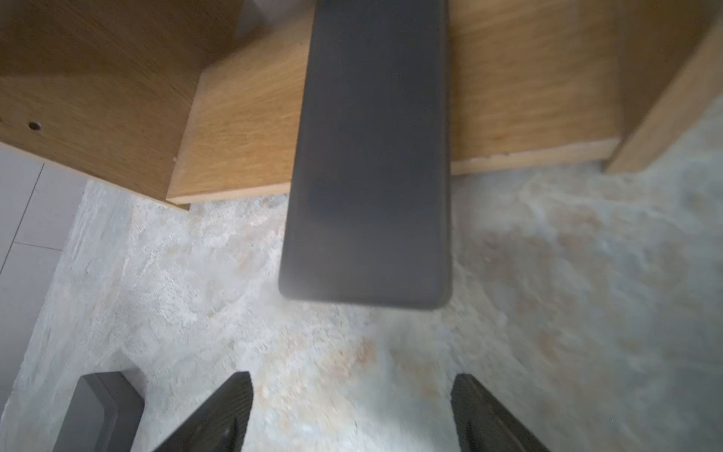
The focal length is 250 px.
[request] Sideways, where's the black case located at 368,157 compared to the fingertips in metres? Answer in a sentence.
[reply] The arm's lateral step to align the jaws with the black case located at 368,157 is 0.006 m right.
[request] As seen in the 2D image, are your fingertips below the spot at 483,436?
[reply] No.
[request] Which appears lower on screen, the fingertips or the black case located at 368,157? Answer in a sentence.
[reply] In the camera image, the fingertips appear lower than the black case located at 368,157.
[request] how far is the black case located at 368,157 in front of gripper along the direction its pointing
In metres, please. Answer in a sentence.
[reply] In the gripper's forward direction, the gap from the tips to the black case located at 368,157 measures 0.049 m.
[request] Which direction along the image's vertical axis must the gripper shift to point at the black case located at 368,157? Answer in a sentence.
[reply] In image space, the end effector points at the black case located at 368,157 after moving up.
